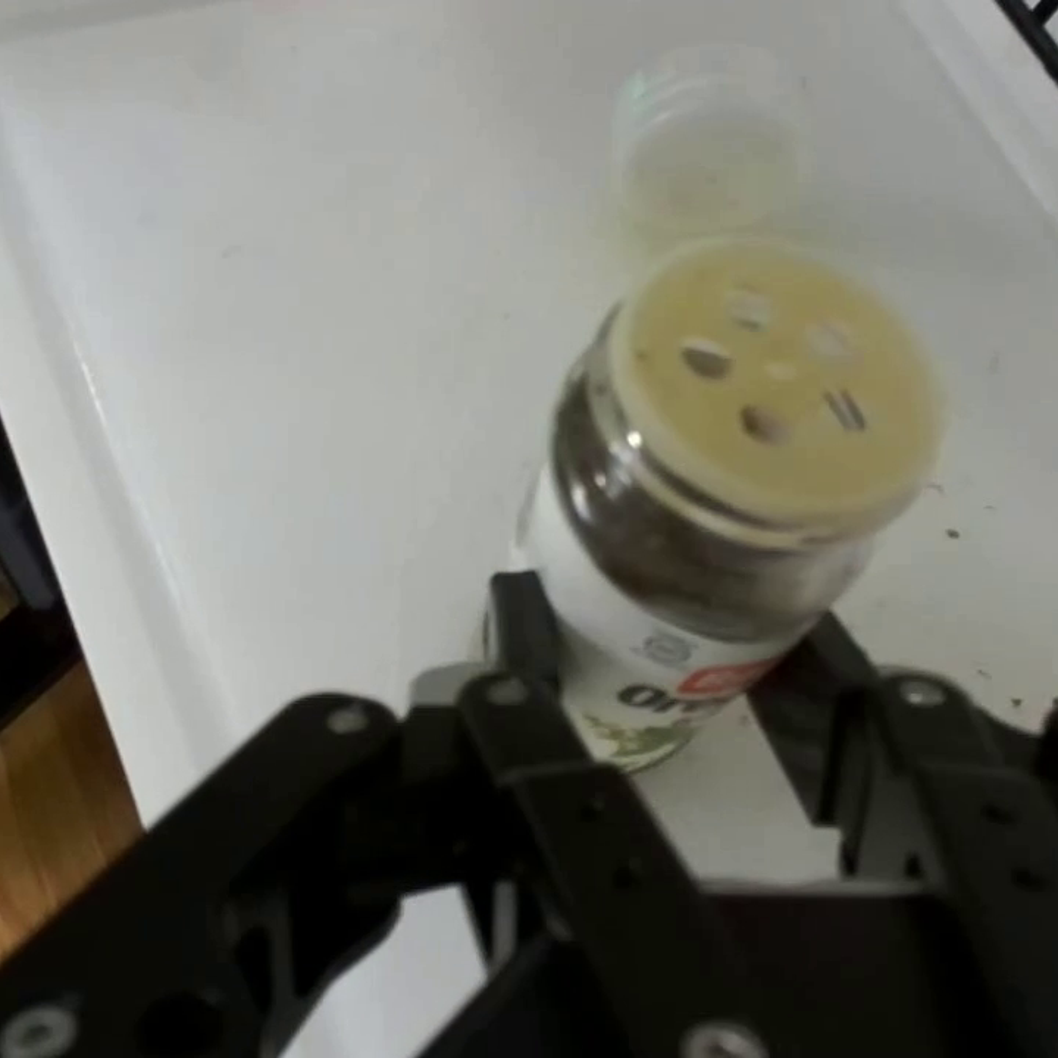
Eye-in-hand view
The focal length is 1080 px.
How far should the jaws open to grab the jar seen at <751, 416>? Best guess: 5.8 centimeters.
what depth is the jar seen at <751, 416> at The depth is 11.8 centimeters.
